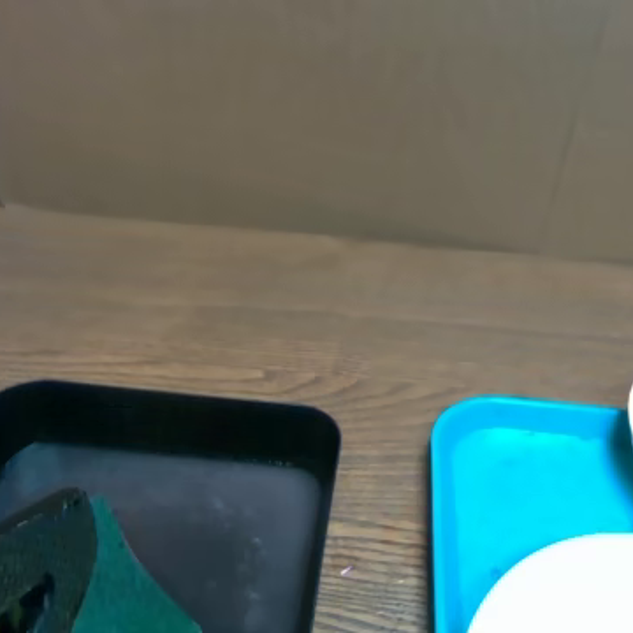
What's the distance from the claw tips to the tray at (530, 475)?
Approximately 10.3 inches.

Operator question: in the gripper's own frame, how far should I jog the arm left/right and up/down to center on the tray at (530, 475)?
3.6 inches to the right, then 6.2 inches down.

